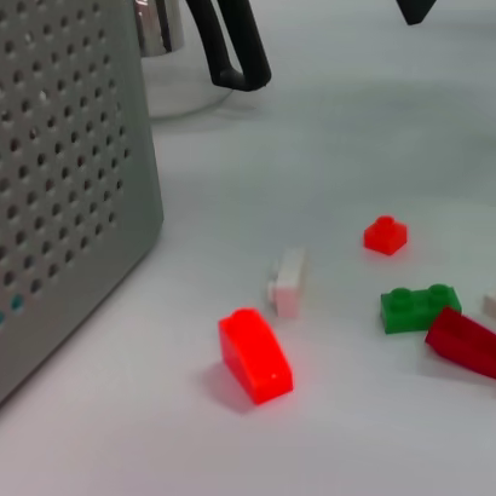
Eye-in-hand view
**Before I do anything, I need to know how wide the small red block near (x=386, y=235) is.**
It's about 2.1 centimetres across.

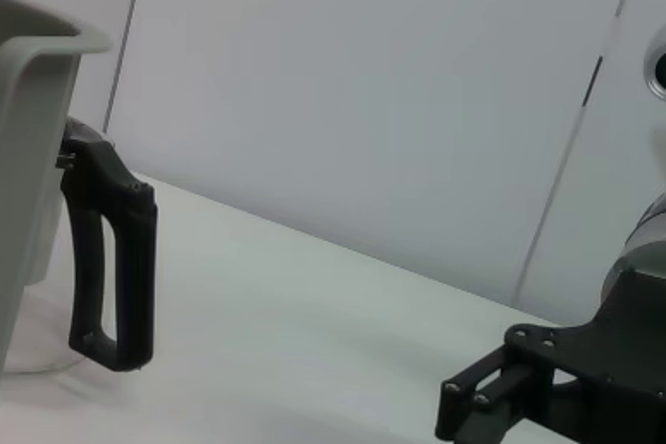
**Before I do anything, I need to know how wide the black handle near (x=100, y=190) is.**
It's about 4.1 centimetres across.

